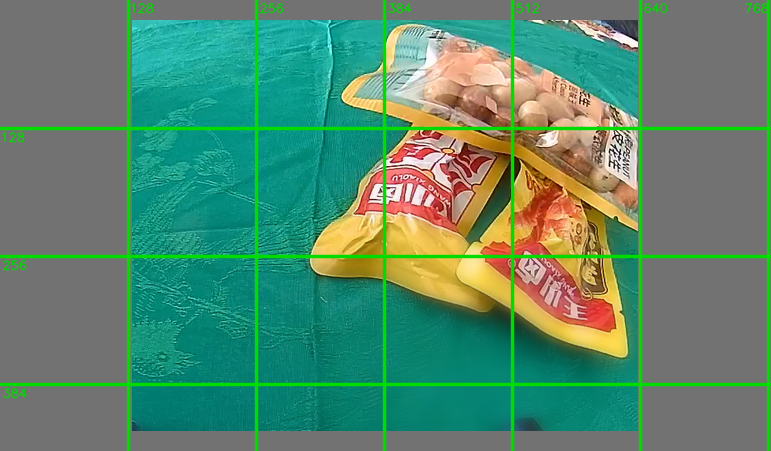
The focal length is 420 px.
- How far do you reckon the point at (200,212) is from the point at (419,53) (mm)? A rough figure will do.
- 131 mm
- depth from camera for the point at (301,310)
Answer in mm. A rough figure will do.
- 132 mm or so.
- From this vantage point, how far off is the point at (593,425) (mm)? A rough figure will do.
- I'd estimate 114 mm.
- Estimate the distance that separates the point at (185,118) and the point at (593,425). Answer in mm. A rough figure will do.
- Estimated: 241 mm.
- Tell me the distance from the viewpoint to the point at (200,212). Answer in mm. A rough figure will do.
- The depth is 161 mm.
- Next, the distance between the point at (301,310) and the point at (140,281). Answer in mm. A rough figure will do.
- approx 62 mm
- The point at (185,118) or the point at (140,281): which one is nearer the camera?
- Should be the point at (140,281).
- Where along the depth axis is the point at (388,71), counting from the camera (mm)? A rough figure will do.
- I'd say 195 mm.
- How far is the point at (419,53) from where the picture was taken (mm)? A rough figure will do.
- 202 mm, roughly.
